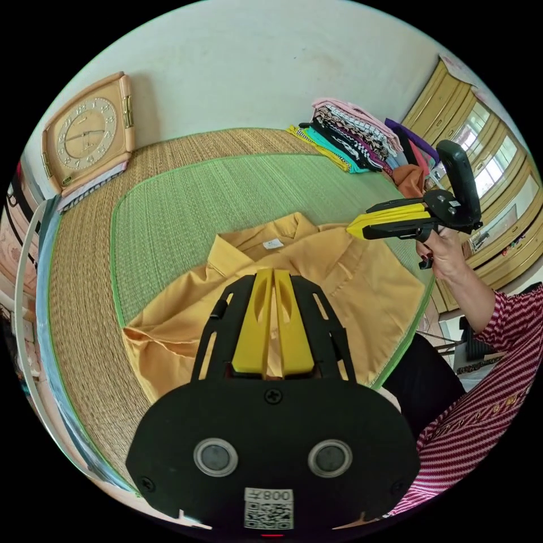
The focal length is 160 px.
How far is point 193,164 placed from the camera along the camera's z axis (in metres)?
0.49

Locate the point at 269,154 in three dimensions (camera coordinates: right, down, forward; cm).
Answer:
(-2.5, -58.2, 63.4)

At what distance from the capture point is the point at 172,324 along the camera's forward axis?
0.27 meters

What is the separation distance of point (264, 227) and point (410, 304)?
1.812 feet

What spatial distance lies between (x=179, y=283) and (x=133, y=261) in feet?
0.56

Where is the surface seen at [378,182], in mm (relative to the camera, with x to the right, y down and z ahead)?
(724, -646, 852)

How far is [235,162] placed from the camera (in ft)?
1.80

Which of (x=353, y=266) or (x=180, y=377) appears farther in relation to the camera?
(x=353, y=266)

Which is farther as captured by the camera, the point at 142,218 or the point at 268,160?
the point at 268,160

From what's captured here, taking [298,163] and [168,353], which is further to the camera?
[298,163]

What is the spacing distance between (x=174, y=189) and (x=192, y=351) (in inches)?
19.68

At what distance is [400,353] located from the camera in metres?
0.38

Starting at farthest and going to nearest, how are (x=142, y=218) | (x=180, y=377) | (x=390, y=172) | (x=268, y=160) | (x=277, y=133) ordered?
(x=390, y=172) → (x=277, y=133) → (x=268, y=160) → (x=142, y=218) → (x=180, y=377)

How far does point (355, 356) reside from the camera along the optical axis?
1.060 ft

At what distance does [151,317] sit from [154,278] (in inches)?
3.86

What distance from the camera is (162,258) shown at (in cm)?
34.0

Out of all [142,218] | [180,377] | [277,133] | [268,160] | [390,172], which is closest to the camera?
[180,377]

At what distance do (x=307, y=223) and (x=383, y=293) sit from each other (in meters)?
0.33

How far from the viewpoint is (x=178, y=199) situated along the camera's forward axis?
1.369 ft

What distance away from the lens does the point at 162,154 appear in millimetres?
485

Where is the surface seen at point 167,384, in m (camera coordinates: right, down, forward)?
(-0.205, 0.208, 0.219)

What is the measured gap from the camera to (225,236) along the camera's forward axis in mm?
398

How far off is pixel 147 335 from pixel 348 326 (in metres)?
0.46
